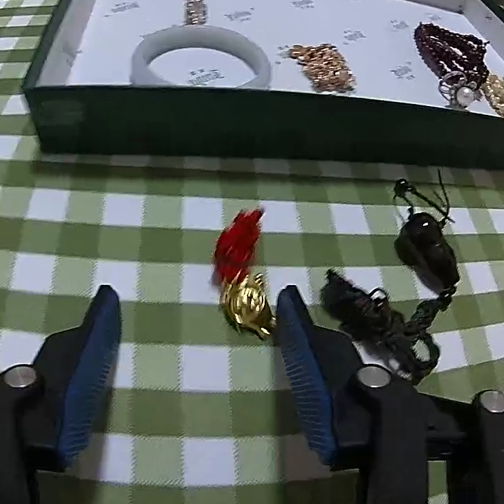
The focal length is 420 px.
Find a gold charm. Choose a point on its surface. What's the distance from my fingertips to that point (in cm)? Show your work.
Where the fingertips would meet: pixel (199, 303), depth ≈ 13.1 cm
Gold charm: pixel (246, 308), depth ≈ 12.7 cm
Ahead = object depth − fingertip depth = 12.7 − 13.1 = -0.4 cm
Right of the fingertips ≈ 1.5 cm
Down from the fingertips ≈ 0.1 cm
Straight-line distance = √(ahead² + right² + down²) = √((-0.4)² + 1.5² + 0.1²) = 1.6 cm
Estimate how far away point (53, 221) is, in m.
0.15
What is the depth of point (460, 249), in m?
0.15
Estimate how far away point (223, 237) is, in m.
0.13
